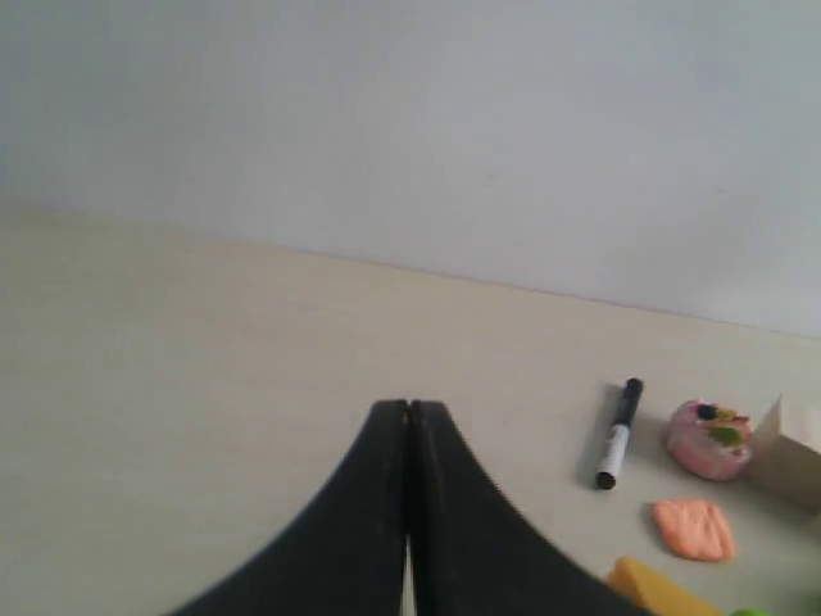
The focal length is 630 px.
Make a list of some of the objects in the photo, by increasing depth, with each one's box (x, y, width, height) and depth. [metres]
yellow block: [607, 557, 115, 59]; 0.405 m
orange toy food: [653, 499, 83, 62]; 0.479 m
black and white marker: [595, 379, 49, 111]; 0.509 m
green object: [707, 426, 36, 21]; 0.519 m
beige box: [748, 398, 73, 115]; 0.524 m
pink toy cake: [664, 399, 88, 82]; 0.524 m

